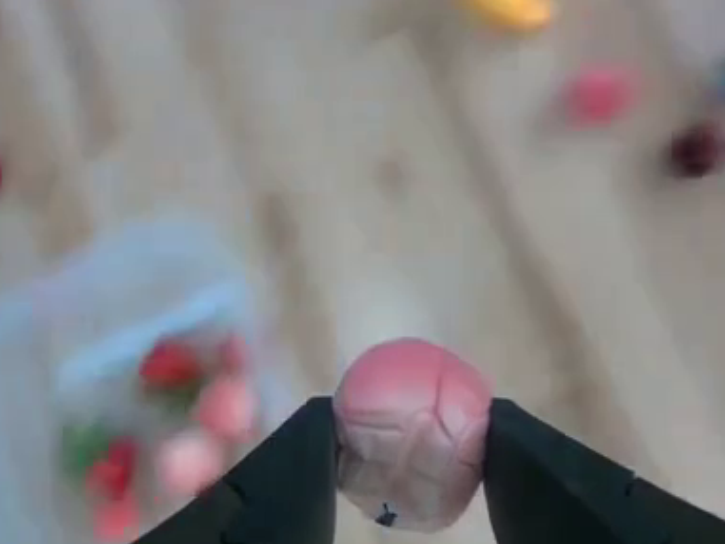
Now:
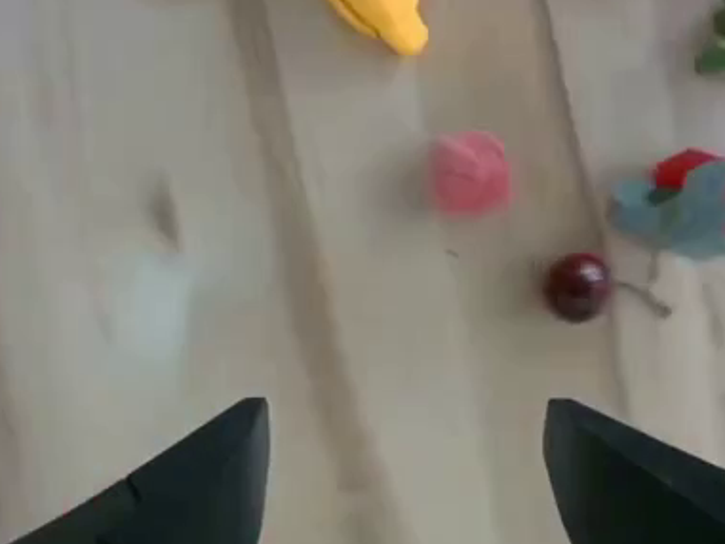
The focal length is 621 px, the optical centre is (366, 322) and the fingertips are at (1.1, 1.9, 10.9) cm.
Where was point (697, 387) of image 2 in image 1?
out of view
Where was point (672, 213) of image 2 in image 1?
out of view
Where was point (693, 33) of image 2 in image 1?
out of view
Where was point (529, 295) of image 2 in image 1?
[664, 167]
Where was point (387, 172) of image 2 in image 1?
[538, 108]
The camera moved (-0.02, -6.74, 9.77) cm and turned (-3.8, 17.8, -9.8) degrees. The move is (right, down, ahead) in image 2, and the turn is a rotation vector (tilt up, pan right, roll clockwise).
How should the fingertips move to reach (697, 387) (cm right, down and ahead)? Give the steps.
In image 1: out of view, so can't triangulate
Depth by eye ≈ 23.4 cm
Right of the camera = (x − centre x) × depth ÷ focal length = (697 − 366) × 23.4 ÷ 621 = 12.5 cm
Down from the camera = (y − centre y) × depth ÷ focal length = (387 − 322) × 23.4 ÷ 621 = 2.4 cm
Offset = (right, down, depth) − fingertips = (12.5, 2.4, 23.4) − (1.1, 1.9, 10.9) = (11.4, 0.5, 12.5) cm
Is that point where the fingertips would close? no
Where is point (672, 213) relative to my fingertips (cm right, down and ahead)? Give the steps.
In image 1: out of view, so can't triangulate
Depth by eye ≈ 22.0 cm
Right of the camera ≈ 11.0 cm
Down from the camera ≈ -3.9 cm
Offset = (right, down, depth) − fingertips = (11.0, -3.9, 22.0) − (1.1, 1.9, 10.9) = (9.9, -5.8, 11.1) cm
Is that point where the fingertips would close? no
